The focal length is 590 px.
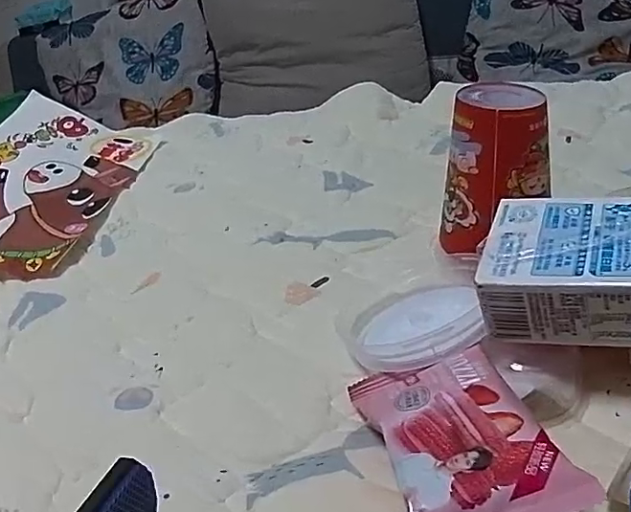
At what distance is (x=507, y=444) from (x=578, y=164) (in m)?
0.372

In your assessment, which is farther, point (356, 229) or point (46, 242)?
point (46, 242)

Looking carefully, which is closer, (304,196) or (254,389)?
(254,389)

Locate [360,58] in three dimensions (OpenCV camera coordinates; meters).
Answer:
(0.114, -0.543, 1.560)

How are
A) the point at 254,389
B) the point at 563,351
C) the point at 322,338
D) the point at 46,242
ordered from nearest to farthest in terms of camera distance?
the point at 563,351 < the point at 254,389 < the point at 322,338 < the point at 46,242

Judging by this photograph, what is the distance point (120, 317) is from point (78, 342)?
35 millimetres

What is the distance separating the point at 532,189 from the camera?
0.334m

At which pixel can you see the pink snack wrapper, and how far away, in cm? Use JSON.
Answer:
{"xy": [472, 470], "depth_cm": 19.9}

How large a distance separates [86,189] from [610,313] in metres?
0.497

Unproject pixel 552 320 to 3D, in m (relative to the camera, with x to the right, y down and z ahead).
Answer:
(0.105, 0.028, 0.246)

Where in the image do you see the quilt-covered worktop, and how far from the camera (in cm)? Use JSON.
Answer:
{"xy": [199, 317], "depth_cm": 37.9}

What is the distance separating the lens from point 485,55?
5.042 ft

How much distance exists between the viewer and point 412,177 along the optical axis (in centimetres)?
50.7

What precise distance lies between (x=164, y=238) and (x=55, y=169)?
189mm

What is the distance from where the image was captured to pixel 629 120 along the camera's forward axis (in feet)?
1.847

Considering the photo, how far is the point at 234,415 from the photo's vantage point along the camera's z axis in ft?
0.995

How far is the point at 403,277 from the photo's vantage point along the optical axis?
38.6 centimetres

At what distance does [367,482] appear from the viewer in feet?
0.837

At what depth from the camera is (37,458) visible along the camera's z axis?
292 millimetres
